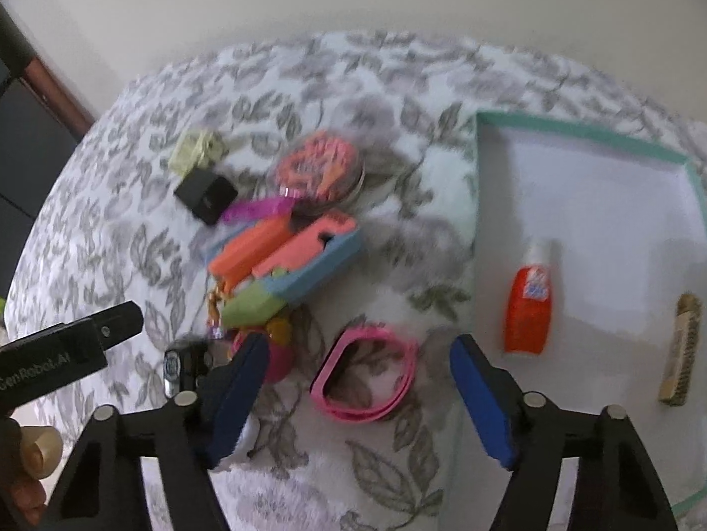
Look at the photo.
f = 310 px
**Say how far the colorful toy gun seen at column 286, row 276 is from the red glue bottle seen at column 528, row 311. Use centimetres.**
13.9 cm

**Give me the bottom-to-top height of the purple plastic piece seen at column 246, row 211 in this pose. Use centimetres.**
3.6 cm

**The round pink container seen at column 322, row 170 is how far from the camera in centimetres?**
20.8 cm

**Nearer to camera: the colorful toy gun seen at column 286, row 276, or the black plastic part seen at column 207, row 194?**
the colorful toy gun

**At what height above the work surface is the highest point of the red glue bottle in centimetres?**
2.2 cm

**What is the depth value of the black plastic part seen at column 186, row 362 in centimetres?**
17.7 cm

